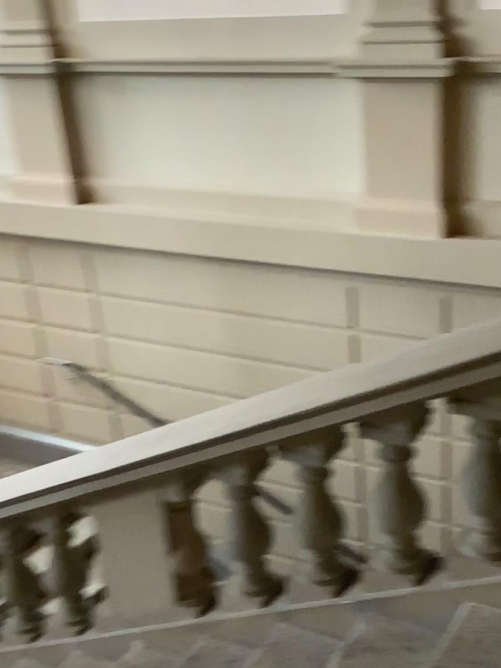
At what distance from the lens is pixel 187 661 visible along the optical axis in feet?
11.0

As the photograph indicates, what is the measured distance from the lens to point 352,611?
3020 millimetres

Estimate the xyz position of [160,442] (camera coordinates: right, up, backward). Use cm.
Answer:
(-31, -37, -329)

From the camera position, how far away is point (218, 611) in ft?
11.3

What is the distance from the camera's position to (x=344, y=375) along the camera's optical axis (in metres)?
2.90

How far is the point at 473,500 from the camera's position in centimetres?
264

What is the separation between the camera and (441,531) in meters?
2.76

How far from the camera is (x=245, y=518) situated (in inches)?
127

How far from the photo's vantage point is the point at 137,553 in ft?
11.8

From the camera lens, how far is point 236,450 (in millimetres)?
3015
